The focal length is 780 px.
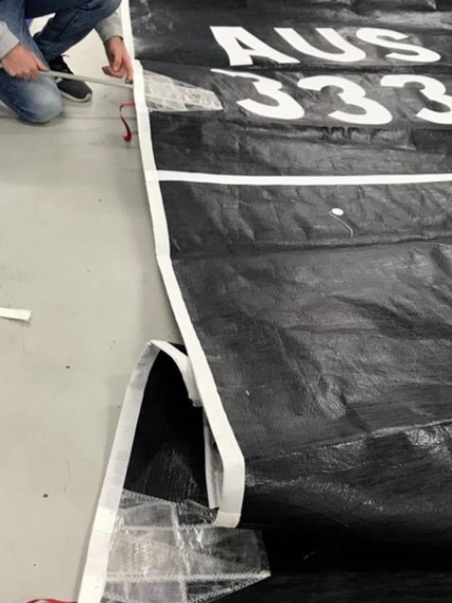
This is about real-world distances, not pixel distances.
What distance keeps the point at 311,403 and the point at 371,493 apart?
0.20 metres

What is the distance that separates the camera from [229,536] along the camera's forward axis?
3.84 feet

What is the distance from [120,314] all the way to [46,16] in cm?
121

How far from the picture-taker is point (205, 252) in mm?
1622

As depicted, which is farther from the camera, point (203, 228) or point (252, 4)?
point (252, 4)

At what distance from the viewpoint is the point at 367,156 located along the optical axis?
1959mm

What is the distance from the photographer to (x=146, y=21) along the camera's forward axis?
236 cm

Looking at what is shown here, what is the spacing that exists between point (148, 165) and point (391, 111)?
0.74 metres

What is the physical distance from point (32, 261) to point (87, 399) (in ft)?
1.29

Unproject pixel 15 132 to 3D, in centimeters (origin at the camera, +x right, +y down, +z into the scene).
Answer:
(-55, -44, 201)

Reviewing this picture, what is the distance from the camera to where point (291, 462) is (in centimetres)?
113

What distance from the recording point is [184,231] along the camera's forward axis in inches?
65.6

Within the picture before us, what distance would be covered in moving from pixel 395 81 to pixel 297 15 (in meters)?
0.48

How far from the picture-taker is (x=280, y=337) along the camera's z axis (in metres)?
1.41

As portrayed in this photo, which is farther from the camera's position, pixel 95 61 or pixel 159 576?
pixel 95 61

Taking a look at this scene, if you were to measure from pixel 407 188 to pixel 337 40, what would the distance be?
80 centimetres

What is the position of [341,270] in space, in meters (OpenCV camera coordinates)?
(0.24, -0.07, 1.61)

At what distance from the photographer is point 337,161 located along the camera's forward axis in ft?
6.33

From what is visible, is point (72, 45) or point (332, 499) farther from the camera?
point (72, 45)

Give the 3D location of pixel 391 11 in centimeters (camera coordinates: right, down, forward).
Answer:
(58, -101, 266)

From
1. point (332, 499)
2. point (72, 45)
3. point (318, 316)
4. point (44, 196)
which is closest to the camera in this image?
point (332, 499)

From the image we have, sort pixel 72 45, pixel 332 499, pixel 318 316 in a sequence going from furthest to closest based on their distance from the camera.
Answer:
1. pixel 72 45
2. pixel 318 316
3. pixel 332 499

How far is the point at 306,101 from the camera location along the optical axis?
2122 mm
